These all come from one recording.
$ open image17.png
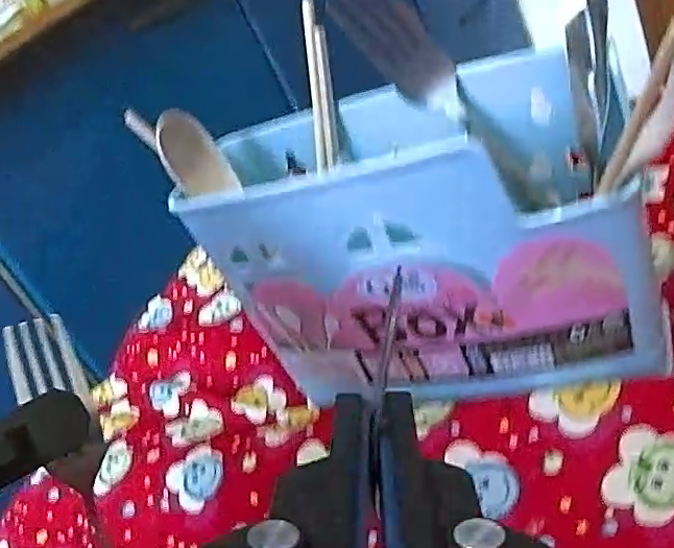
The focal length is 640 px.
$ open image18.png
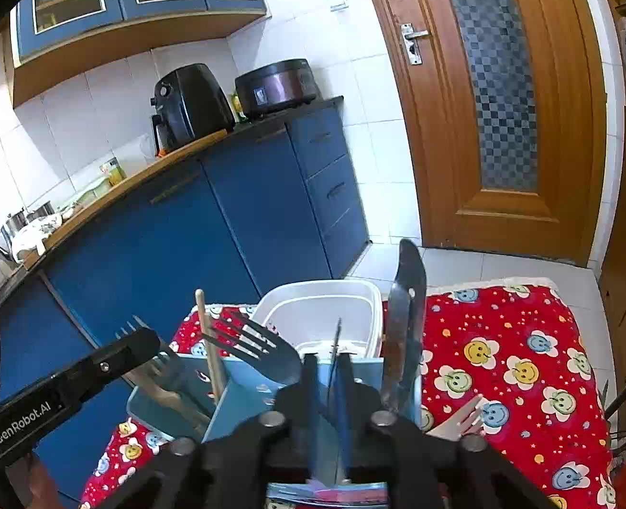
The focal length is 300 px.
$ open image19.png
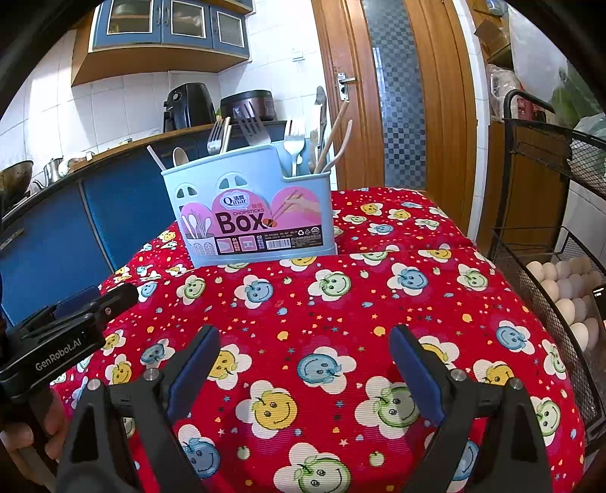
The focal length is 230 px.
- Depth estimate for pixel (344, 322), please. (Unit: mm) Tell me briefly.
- Maybe 178 millimeters.
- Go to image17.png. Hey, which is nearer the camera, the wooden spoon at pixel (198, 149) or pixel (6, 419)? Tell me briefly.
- Pixel (6, 419) is in front.
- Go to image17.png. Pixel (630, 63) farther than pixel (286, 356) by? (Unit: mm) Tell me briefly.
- Approximately 1033 millimeters.
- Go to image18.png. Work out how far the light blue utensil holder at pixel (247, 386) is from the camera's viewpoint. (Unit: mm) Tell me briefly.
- It's roughly 187 millimeters from the lens.
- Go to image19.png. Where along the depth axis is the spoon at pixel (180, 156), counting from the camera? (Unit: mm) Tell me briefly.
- It's 248 millimeters away.
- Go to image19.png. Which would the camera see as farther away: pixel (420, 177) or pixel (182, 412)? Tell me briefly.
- It would be pixel (420, 177).
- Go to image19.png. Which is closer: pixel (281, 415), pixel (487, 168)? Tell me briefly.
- Should be pixel (281, 415).
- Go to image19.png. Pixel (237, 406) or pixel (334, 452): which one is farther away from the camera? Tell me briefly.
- Pixel (237, 406), by depth.
